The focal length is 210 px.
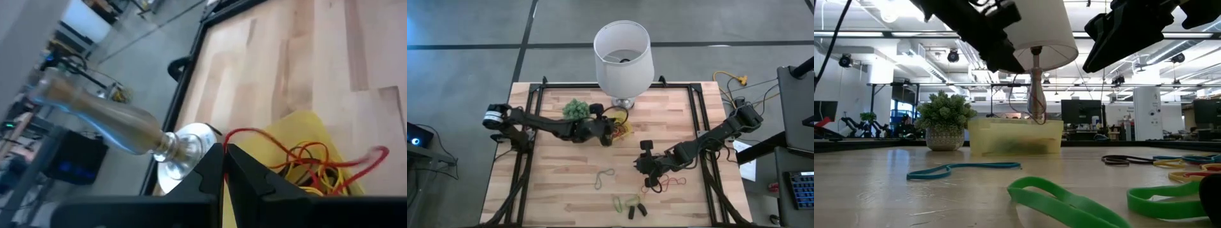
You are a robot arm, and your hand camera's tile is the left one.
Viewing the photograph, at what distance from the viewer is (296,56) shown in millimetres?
337

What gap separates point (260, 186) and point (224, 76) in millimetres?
379

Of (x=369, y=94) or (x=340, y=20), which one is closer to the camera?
(x=369, y=94)

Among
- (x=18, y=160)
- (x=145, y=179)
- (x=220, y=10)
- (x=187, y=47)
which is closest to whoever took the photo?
(x=145, y=179)

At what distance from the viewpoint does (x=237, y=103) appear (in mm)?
370

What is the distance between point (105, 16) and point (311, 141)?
18.675 feet

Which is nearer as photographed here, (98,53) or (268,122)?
(268,122)

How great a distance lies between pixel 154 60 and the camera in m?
2.932

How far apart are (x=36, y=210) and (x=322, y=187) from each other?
3.405 meters

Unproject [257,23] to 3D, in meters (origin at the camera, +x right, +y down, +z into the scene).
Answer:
(0.117, -0.194, 0.445)

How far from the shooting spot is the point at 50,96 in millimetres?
201

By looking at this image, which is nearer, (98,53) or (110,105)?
(110,105)

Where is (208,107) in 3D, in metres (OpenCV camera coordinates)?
(0.010, -0.013, 0.413)

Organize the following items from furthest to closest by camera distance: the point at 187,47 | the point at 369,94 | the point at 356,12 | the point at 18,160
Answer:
the point at 18,160 → the point at 187,47 → the point at 356,12 → the point at 369,94

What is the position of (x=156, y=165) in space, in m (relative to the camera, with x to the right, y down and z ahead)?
(-0.092, 0.100, 0.405)

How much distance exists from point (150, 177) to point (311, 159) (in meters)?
0.283

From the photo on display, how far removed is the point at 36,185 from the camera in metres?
2.762

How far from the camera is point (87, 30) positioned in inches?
188.44

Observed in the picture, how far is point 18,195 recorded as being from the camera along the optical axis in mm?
2280

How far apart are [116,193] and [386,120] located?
2185 millimetres

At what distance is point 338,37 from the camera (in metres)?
0.305

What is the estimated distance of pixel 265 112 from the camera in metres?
0.322

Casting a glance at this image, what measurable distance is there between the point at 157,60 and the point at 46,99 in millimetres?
2787
